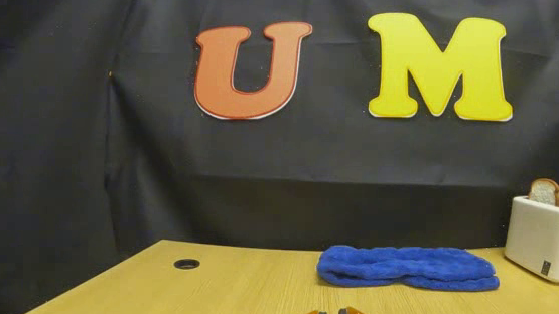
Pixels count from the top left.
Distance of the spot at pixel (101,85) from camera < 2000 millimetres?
Yes

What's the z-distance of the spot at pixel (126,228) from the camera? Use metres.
0.813 metres

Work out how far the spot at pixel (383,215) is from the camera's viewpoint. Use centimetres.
66.5 centimetres

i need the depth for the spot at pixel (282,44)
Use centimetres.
77.1 centimetres

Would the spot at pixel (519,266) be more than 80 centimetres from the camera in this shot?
No

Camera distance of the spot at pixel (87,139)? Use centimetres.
76.8 centimetres

